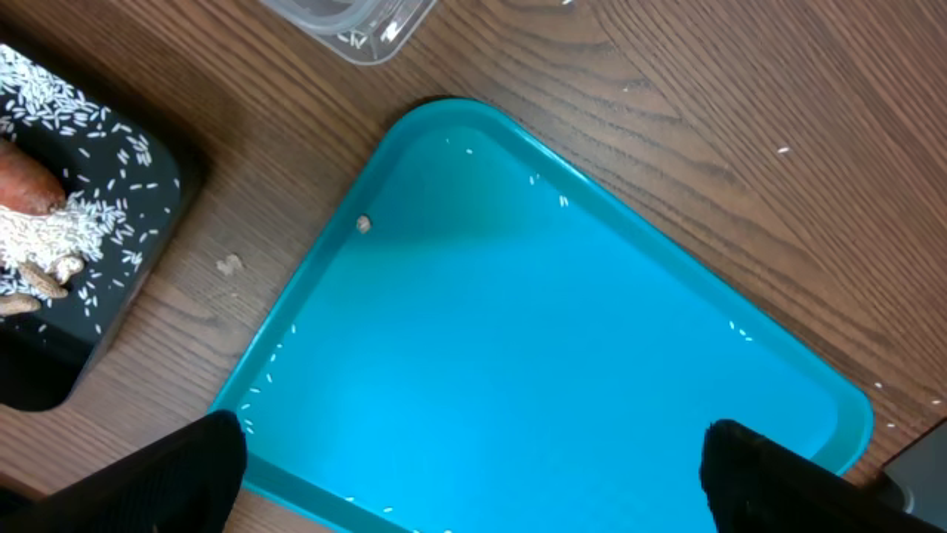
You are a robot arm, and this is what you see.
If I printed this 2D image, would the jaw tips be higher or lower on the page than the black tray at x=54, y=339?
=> Lower.
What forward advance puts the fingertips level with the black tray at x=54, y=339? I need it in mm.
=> 178 mm.
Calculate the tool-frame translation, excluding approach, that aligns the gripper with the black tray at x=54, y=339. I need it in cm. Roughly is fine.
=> Left by 27 cm, then down by 10 cm.
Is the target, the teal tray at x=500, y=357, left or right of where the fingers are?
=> Right.
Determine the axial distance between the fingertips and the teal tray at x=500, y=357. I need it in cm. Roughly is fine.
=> 20 cm.
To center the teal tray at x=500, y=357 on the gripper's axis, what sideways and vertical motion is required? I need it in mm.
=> Right by 18 mm, then down by 126 mm.
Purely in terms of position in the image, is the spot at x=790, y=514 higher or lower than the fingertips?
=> Lower.
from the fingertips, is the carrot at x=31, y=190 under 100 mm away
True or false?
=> False.
